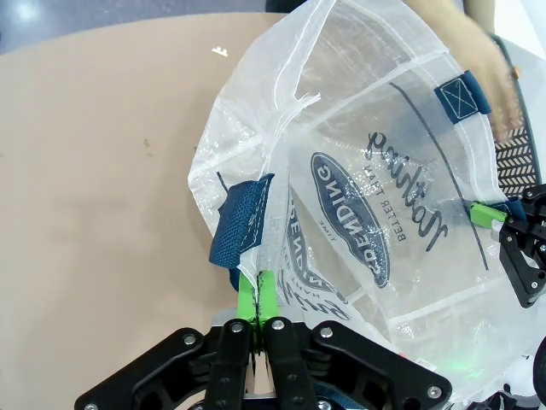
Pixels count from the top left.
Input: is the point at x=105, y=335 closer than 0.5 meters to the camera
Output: Yes.
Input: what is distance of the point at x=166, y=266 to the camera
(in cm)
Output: I'd say 32.5 centimeters.
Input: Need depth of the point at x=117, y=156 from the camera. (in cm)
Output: Depth: 31.4 centimeters.
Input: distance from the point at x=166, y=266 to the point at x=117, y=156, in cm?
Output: The distance is about 13.6 centimeters.
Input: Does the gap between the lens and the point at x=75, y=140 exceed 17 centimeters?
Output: Yes.
